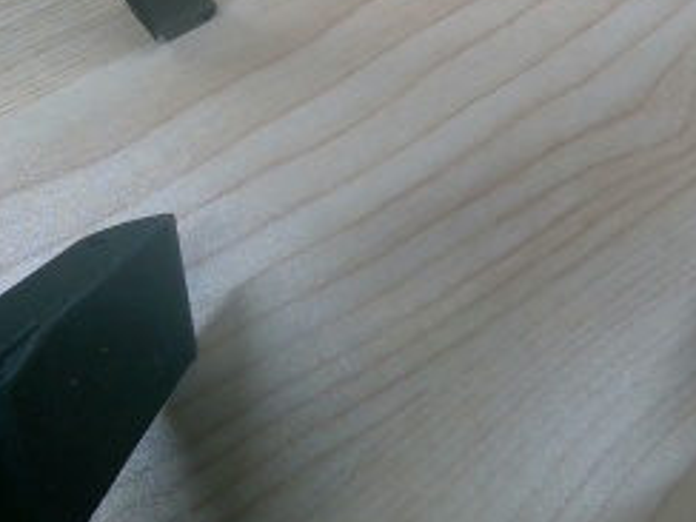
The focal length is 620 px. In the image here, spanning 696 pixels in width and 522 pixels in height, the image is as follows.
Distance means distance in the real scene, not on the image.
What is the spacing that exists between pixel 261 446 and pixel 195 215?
1.81 inches

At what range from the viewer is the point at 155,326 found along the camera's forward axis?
0.279ft

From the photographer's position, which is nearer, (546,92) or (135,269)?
(135,269)

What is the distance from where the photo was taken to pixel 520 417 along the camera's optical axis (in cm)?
10.1

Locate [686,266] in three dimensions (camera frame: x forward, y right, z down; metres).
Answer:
(0.107, 0.063, 0.001)

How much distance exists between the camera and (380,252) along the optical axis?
11.6 cm

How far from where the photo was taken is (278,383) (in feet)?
0.359

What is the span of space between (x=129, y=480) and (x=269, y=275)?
0.040 metres

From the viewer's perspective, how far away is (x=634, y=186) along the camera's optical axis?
11.5 centimetres

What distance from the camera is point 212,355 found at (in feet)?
0.370

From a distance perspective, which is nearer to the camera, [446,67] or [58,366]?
[58,366]

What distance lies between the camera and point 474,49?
0.435ft

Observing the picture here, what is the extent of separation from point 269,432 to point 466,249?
0.154ft

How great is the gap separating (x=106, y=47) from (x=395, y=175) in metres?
0.073

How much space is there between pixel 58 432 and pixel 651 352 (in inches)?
3.49

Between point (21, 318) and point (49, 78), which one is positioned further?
point (49, 78)

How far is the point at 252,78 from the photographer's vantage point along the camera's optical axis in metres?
0.136

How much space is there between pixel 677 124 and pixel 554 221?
0.036m

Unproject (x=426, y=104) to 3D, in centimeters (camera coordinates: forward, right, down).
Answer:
(12.8, 1.7, -3.3)

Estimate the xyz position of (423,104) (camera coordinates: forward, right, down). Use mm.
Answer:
(128, 16, -33)

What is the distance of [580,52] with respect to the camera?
0.423 ft
